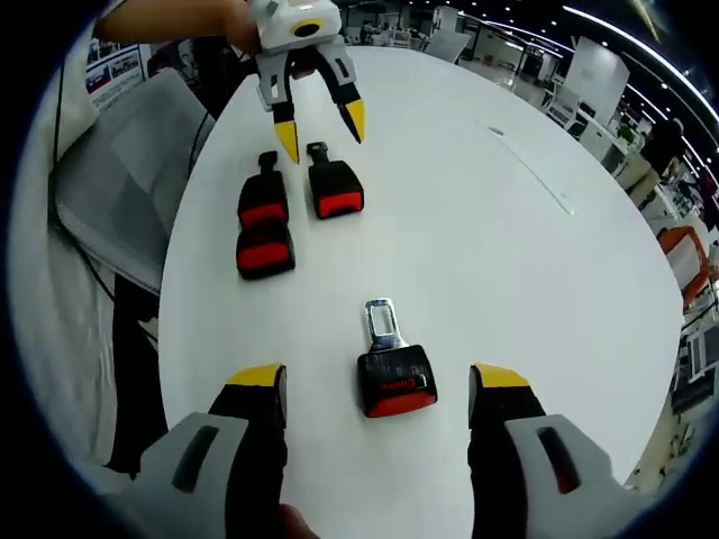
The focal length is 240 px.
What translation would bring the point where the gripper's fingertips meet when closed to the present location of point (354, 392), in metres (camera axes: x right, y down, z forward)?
(-0.013, 0.031, 0.036)

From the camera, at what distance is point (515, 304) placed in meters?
0.212

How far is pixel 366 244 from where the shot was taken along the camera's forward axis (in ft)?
0.776

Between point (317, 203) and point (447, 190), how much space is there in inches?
7.02

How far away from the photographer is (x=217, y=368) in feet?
0.514

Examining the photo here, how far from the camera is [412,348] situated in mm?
160

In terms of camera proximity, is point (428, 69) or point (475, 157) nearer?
point (475, 157)

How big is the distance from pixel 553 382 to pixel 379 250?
9.18 inches

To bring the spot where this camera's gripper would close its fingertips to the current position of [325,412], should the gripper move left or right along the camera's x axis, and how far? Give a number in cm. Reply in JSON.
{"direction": "left", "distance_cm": 3.4}

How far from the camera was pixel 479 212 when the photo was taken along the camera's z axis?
28.2cm

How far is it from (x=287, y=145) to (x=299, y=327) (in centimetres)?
17.8

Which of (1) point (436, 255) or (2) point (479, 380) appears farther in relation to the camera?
(1) point (436, 255)

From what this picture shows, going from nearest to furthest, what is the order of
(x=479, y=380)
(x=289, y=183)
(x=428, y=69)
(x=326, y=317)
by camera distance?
(x=479, y=380), (x=326, y=317), (x=289, y=183), (x=428, y=69)

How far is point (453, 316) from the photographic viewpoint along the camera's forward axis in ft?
0.661

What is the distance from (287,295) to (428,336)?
12.6cm

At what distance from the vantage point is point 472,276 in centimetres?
22.6

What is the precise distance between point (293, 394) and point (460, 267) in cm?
19.3

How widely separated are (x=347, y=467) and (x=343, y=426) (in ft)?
0.115

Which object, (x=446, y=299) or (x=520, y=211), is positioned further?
(x=520, y=211)

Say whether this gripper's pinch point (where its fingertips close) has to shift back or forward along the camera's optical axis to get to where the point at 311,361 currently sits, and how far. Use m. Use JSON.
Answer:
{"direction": "forward", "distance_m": 0.046}

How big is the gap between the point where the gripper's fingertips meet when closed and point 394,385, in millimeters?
25

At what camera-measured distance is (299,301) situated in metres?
0.198

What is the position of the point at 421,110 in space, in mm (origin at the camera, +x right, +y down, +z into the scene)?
(125, -356, 441)

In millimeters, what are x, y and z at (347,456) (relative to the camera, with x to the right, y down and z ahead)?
(-13, 136, 133)

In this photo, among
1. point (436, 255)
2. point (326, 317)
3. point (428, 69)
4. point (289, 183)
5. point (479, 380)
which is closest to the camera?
point (479, 380)

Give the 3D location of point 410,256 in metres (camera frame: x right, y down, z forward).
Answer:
(0.044, -0.012, 0.233)

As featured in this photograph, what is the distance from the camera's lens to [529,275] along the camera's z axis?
0.234m
